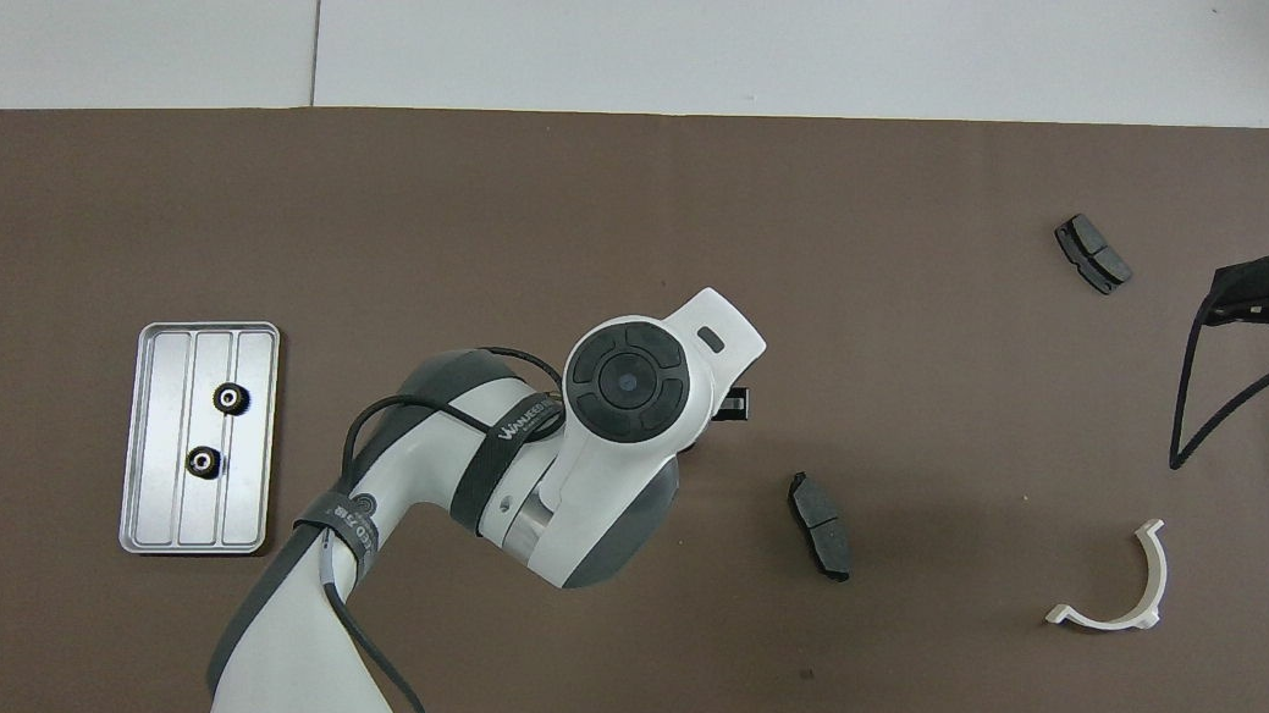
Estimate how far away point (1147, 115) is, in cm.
93.8
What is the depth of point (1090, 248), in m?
0.898
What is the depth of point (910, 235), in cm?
91.9
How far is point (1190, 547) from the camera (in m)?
0.865
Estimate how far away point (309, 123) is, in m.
0.924
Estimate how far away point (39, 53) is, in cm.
94.3
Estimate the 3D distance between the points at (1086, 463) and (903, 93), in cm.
45.5
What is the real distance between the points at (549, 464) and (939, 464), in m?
0.518
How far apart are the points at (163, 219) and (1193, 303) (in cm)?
111.8
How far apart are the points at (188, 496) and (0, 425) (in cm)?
22.5
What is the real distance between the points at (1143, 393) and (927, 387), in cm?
23.1
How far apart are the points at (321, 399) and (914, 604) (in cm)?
65.3
